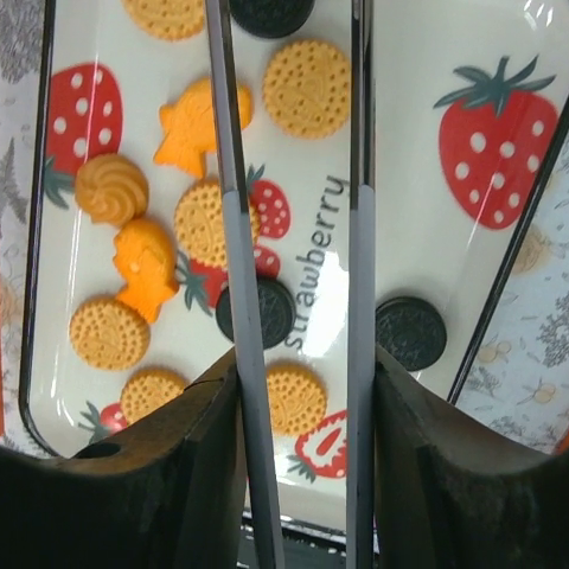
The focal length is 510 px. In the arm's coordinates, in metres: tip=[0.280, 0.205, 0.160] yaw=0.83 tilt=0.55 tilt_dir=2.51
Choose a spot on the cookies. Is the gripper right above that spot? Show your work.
Cookies: pixel (307, 88)
Where the gripper would land: (330, 236)
Error right in the picture ~ -0.011 m
Error up in the picture ~ 0.079 m
Picture right, in the arm's axes = (cos(yaw), sin(yaw)) = (cos(0.83), sin(0.83)) = (0.675, 0.738)
Picture up, in the arm's axes = (-sin(yaw), cos(yaw)) = (-0.738, 0.675)
Move = error right * picture right + error up * picture up = -0.011 * (0.675, 0.738) + 0.079 * (-0.738, 0.675) = (-0.066, 0.045) m
Goal = tip + move = (0.280, 0.205) + (-0.066, 0.045) = (0.214, 0.250) m
Distance to move = sqrt((-0.066)**2 + 0.045**2) = 0.080 m
Lined up (within 0.02 m)? 0.080 >= 0.02, so no
